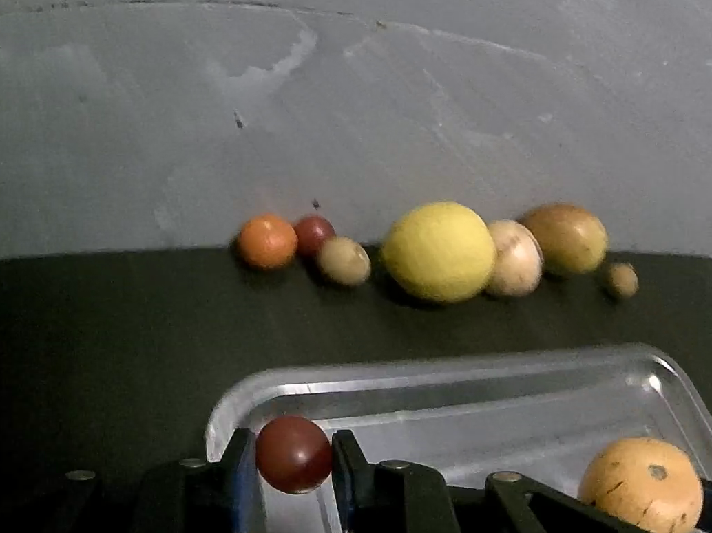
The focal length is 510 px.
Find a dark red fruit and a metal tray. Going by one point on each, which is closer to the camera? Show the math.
Dark red fruit: pixel (293, 446), depth ≈ 13.9 cm
Metal tray: pixel (538, 415), depth ≈ 25.2 cm
Compare the depths: 13.9 < 25.2
Closer to the camera: dark red fruit
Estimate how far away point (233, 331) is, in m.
0.250
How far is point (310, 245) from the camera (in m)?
0.275
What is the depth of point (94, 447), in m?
0.197
